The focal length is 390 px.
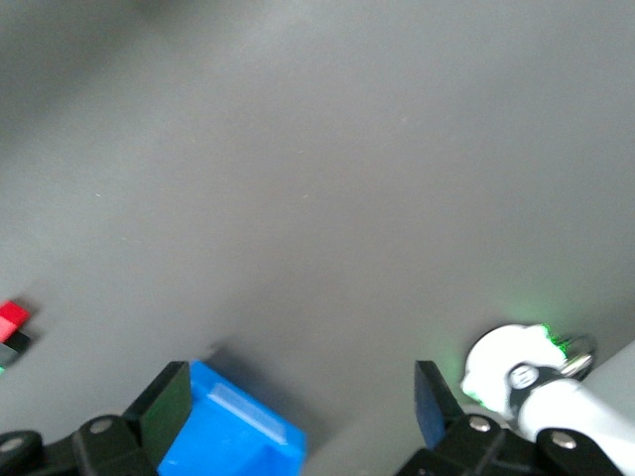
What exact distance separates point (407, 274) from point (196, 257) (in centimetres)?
34.9

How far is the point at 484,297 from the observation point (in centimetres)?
70.9

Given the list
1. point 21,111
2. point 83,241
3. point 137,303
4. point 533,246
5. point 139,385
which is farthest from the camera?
point 533,246

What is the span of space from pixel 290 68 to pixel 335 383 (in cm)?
53.6

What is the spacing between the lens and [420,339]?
0.711 m

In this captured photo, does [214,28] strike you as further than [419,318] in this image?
No

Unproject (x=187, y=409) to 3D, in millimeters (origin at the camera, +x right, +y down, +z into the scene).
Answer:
(-51, 66, 147)

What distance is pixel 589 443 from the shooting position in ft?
0.309

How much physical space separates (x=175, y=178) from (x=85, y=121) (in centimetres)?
13.2

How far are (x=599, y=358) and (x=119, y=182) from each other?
980 millimetres

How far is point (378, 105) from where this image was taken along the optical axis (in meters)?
0.569

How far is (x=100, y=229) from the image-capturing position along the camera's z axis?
54.9cm

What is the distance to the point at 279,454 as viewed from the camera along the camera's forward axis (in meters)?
0.659

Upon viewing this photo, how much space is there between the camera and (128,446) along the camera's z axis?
0.093m

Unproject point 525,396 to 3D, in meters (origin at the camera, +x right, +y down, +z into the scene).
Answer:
(0.322, 0.246, 0.596)

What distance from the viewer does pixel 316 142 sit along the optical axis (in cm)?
56.9

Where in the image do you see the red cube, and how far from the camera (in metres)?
(12, 315), 0.547 metres

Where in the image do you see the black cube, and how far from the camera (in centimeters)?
(15, 345), 56.7 centimeters
